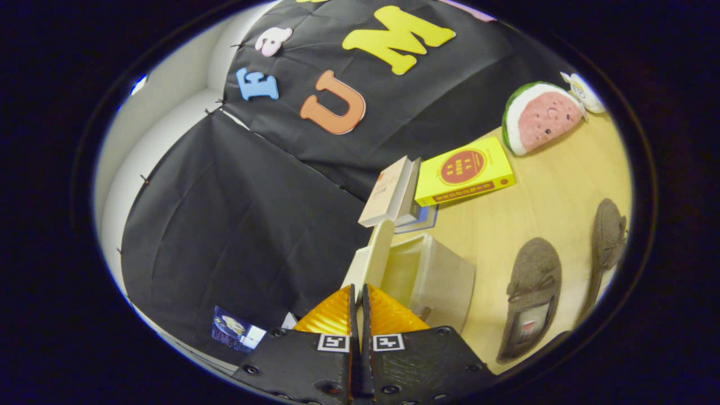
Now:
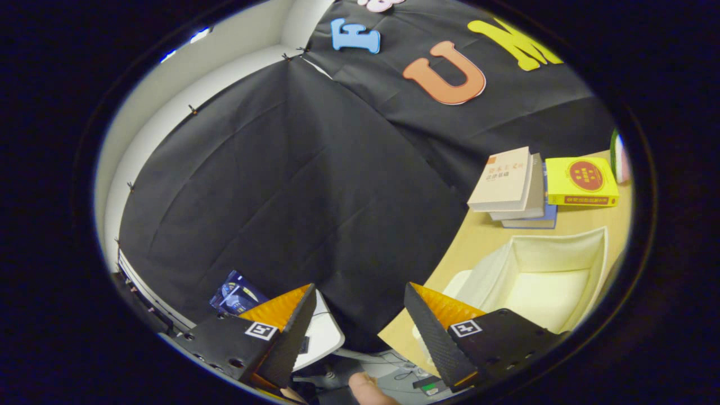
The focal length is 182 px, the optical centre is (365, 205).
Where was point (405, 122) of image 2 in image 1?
[314, 158]
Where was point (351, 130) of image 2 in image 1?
[272, 177]
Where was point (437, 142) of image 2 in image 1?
[345, 168]
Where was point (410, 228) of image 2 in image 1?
[344, 247]
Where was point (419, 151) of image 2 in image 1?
[334, 178]
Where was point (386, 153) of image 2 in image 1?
[305, 189]
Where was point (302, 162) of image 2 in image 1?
[241, 213]
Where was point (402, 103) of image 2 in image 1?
[306, 141]
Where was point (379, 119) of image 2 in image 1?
[293, 160]
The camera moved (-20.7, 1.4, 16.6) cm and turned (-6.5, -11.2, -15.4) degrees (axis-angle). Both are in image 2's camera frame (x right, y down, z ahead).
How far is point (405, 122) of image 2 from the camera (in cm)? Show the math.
Match in image 1: (314, 158)
Lens distortion: too large to triangulate
Depth by eye ≈ 83.9 cm
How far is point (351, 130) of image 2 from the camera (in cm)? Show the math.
Match in image 1: (272, 177)
Lens distortion: too large to triangulate
Depth by eye ≈ 85.0 cm
